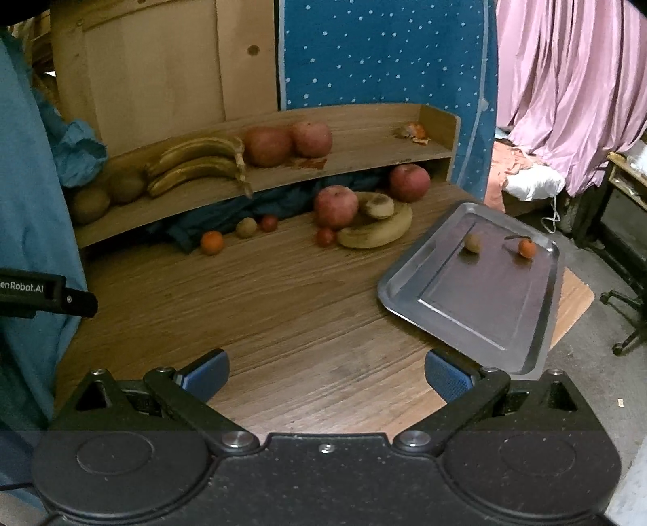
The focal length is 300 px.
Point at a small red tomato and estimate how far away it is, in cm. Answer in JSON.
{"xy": [324, 236], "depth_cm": 38.7}
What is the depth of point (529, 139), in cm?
171.8
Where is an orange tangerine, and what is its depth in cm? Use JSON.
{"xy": [212, 241], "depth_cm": 37.3}
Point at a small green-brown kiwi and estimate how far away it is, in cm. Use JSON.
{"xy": [246, 226], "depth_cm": 40.1}
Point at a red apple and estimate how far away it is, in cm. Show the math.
Location: (337, 206)
Edges: (313, 202), (357, 212)
Span in pixels = √((357 − 313)² + (212 − 202)²) = 45 px
Actual span ≈ 5.9 cm
Depth = focal length × actual span / span in pixels = 300 × 5.9 / 45 = 39.3 cm
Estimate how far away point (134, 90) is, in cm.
31.6
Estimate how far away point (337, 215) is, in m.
0.39
